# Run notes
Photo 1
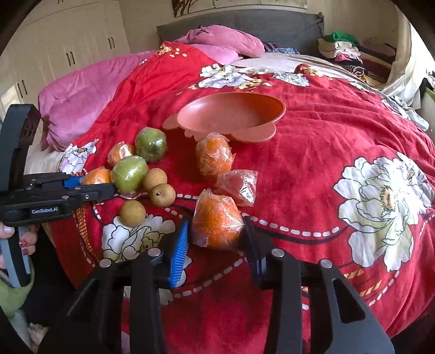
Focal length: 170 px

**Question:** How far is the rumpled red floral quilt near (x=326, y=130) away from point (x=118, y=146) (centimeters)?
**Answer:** 27.5 cm

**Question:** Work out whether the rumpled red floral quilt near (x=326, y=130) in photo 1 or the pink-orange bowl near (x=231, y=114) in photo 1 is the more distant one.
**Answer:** the pink-orange bowl

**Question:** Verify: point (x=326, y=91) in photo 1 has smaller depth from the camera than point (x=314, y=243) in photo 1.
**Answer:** no

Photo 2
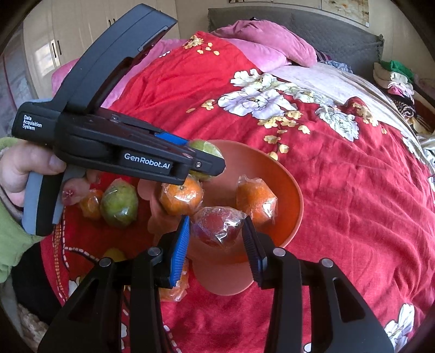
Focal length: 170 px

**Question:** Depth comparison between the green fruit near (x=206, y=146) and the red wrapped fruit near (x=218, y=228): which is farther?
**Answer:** the green fruit

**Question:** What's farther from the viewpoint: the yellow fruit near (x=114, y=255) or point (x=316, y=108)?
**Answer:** point (x=316, y=108)

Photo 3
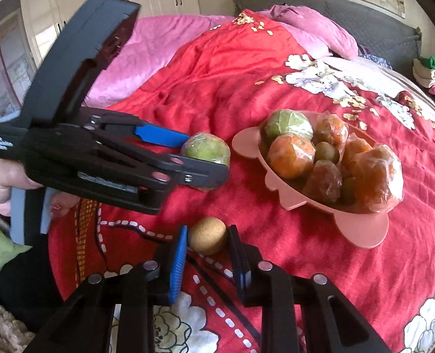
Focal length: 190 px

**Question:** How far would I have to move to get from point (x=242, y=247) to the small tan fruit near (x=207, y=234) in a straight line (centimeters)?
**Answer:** 2.6 cm

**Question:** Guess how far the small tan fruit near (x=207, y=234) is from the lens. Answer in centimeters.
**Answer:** 11.0 cm

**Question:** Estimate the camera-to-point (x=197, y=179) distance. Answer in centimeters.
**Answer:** 12.8 cm

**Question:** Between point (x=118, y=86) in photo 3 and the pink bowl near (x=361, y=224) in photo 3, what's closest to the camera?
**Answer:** the pink bowl near (x=361, y=224) in photo 3

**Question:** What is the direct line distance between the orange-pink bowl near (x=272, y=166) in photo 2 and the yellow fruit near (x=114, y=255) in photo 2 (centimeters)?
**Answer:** 18.8 cm

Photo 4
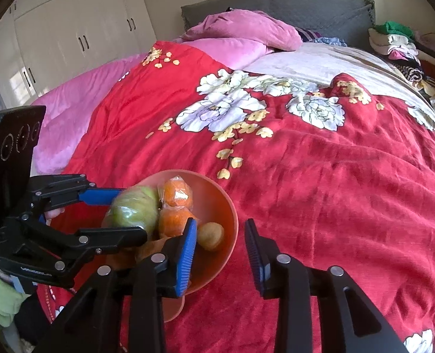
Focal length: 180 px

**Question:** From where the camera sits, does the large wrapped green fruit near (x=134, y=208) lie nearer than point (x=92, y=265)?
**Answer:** yes

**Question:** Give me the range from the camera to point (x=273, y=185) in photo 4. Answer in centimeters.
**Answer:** 18.0 cm

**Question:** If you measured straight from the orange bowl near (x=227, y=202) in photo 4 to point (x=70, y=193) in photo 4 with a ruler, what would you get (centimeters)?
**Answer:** 15.6 cm

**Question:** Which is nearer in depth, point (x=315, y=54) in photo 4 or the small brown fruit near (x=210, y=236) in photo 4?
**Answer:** the small brown fruit near (x=210, y=236) in photo 4

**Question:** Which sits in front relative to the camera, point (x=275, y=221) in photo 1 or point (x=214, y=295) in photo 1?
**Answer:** point (x=214, y=295) in photo 1

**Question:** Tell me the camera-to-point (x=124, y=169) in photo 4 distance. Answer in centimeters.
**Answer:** 25.2 cm

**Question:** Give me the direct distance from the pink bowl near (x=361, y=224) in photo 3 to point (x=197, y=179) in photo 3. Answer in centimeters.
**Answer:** 11.7 cm

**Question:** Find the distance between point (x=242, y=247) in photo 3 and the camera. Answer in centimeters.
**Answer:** 9.3 cm

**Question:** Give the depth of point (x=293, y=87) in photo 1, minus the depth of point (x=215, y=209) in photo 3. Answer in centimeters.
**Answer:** 15.0 cm

